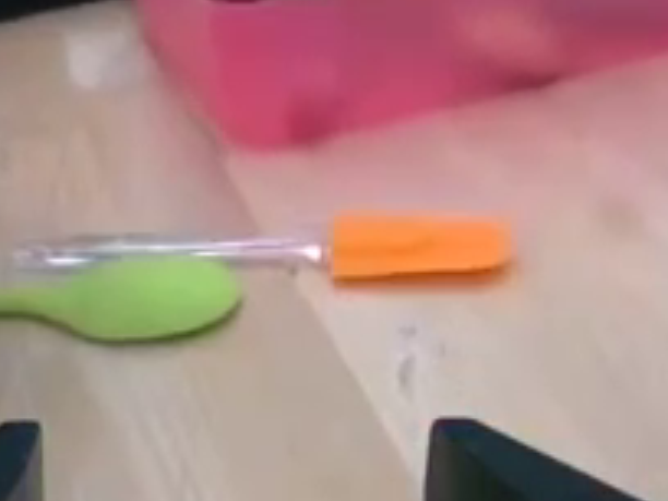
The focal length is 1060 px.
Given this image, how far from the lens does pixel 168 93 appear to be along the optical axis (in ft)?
1.584

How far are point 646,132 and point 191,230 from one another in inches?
6.99

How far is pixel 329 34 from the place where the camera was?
0.418m

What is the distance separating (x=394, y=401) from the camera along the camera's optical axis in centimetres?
31.0

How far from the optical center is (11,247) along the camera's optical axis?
1.245 feet

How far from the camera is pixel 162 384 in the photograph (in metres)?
0.315

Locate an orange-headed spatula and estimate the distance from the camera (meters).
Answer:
(407,250), 0.365 meters

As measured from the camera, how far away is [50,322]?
0.340 metres

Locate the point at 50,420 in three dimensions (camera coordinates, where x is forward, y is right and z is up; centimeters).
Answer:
(30.2, -8.4, -5.0)

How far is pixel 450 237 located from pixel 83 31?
26.9 cm

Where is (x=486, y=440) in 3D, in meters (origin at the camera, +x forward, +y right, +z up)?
(0.102, 0.013, -0.018)

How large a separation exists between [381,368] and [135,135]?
0.181 metres

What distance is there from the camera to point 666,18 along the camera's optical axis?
47.7 centimetres

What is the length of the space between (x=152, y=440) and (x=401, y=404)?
7.1 centimetres

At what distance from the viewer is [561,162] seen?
41.4cm
